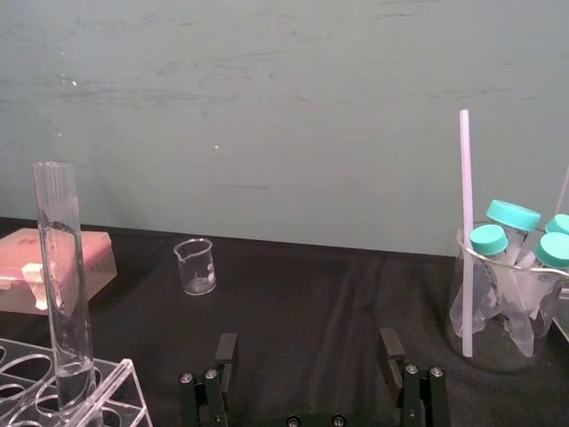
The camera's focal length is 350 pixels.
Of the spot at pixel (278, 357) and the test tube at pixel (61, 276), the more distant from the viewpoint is the spot at pixel (278, 357).
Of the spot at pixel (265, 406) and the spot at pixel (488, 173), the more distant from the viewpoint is the spot at pixel (488, 173).
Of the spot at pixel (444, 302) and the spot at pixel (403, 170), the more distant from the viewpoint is the spot at pixel (403, 170).
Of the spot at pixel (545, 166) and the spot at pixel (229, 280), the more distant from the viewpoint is the spot at pixel (545, 166).
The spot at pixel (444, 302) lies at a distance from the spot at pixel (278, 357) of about 173 millimeters.
